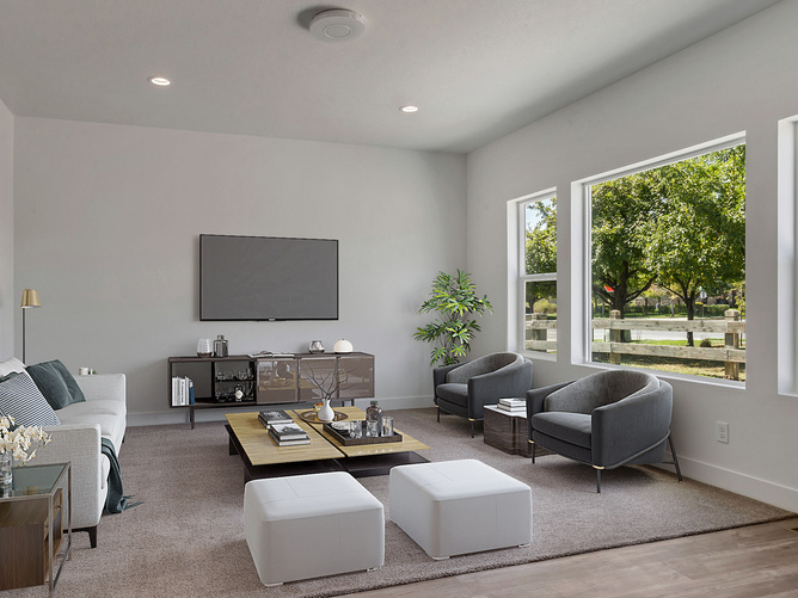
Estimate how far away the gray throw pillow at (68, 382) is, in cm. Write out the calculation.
Opposite edges: (56, 359), (79, 402)
Actual size: about 37.7 cm
Apparent size = sqrt((79 - 56)^2 + (402 - 359)^2) = 49 px
Focal length: about 610 px
Distance from the camera = focal length * actual size / apparent size = 610 * 37.7 / 49 = 469.3 cm
